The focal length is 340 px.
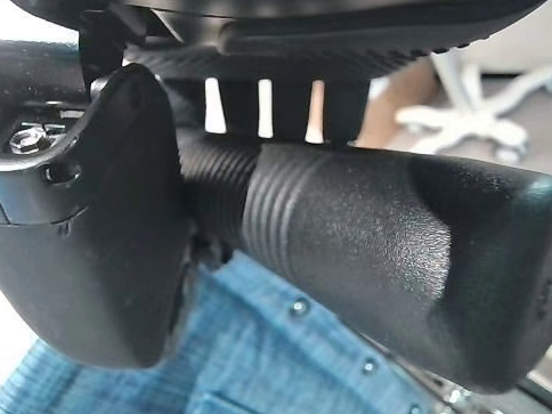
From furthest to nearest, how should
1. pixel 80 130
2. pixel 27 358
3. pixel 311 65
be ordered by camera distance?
pixel 27 358 → pixel 311 65 → pixel 80 130

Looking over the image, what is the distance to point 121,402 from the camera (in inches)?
5.68

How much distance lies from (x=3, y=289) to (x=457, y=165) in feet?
0.298

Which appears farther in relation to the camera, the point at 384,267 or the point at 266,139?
the point at 266,139

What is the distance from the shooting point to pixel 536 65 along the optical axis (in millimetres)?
1012

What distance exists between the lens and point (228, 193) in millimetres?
82

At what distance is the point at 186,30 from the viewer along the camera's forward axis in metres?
0.058

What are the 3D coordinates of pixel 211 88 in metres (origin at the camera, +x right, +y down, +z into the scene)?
(-0.022, -0.039, 0.110)

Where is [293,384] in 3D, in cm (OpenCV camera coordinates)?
(1.0, 11.0, 21.9)

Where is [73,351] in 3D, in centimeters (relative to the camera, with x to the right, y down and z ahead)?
(-4.6, 3.3, 7.6)

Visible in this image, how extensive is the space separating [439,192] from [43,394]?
145mm

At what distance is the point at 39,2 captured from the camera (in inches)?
1.89

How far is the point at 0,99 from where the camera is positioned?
0.053 meters

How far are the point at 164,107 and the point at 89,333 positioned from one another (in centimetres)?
5.1

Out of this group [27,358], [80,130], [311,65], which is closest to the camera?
[80,130]

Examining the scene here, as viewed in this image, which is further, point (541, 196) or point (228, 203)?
point (228, 203)

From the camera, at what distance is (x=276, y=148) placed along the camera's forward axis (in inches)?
3.33

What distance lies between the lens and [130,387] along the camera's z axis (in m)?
0.147

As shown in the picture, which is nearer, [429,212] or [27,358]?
[429,212]

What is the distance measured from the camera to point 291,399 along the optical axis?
0.716ft

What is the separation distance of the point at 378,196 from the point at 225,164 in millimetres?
38

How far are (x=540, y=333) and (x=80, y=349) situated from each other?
8.9 cm

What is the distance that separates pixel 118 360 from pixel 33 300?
0.025 m
